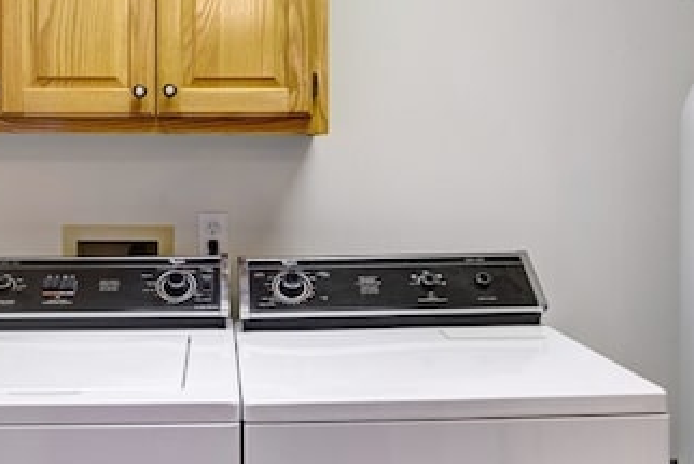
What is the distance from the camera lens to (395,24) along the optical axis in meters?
2.10

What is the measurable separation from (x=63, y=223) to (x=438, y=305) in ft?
3.25

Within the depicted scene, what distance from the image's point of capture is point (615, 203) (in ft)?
7.35

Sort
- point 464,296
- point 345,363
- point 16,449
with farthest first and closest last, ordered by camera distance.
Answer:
point 464,296
point 345,363
point 16,449

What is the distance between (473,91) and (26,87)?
1164 millimetres

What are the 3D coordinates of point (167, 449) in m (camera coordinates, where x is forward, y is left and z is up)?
(1.27, 0.29, -0.35)

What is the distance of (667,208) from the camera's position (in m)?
2.26

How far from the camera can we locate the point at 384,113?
83.6 inches

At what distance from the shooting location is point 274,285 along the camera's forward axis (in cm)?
186

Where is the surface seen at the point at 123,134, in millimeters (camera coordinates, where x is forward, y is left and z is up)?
(1827, 540, 234)

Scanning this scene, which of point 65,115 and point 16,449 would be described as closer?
point 16,449

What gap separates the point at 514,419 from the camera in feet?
4.49

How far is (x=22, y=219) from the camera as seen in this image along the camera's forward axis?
6.57 feet

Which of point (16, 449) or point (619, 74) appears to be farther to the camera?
point (619, 74)

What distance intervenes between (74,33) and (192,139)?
1.54ft

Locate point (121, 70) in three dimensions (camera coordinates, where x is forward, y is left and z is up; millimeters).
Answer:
(1690, 507, 364)

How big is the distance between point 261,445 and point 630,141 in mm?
1430

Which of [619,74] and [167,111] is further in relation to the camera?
[619,74]

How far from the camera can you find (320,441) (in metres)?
1.31

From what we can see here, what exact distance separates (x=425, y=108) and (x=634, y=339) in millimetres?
854

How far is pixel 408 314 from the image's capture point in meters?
1.89

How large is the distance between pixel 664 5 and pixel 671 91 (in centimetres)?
23

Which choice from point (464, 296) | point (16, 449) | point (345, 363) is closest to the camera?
point (16, 449)
